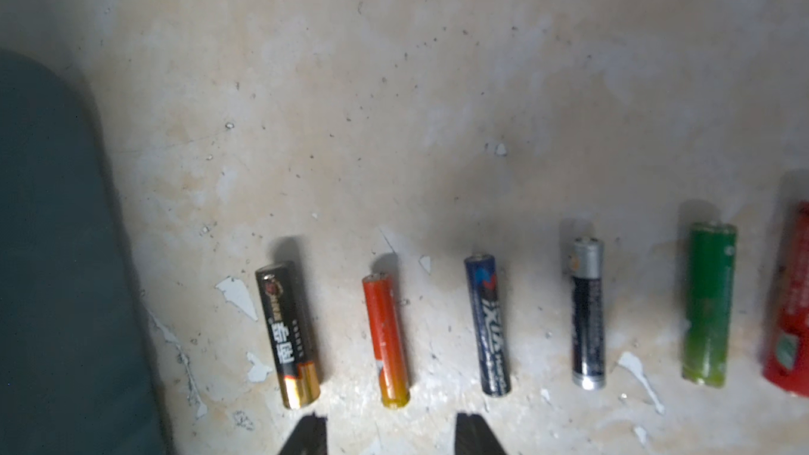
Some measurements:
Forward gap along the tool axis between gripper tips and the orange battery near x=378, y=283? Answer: 5.0 cm
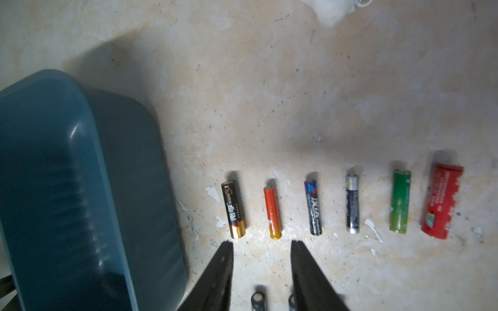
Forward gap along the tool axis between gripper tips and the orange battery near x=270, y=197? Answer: 5.8 cm
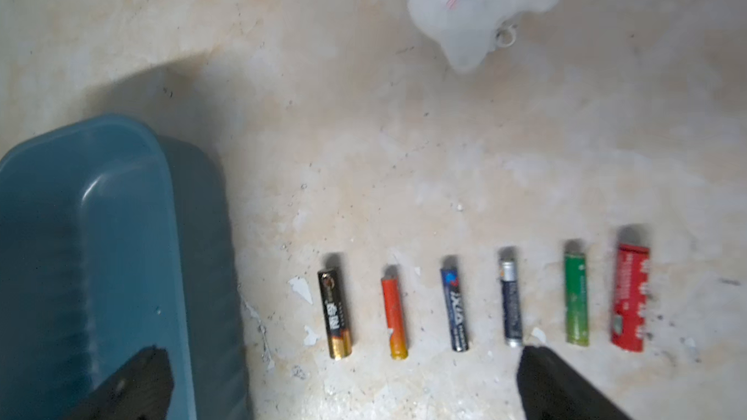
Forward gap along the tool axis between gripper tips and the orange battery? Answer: 10.0 cm
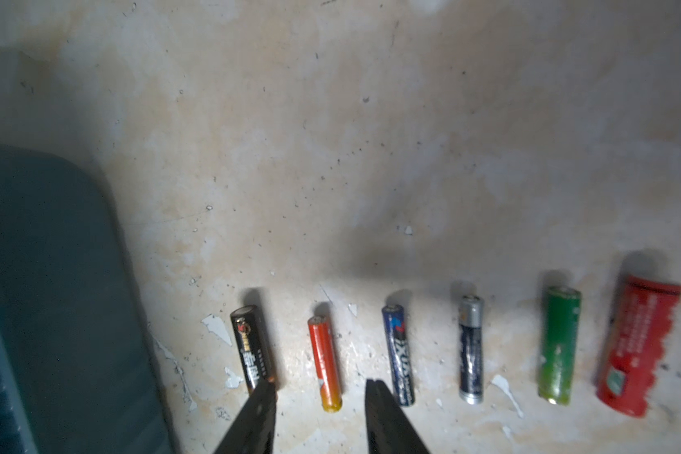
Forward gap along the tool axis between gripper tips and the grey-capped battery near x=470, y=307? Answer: 2.8 cm
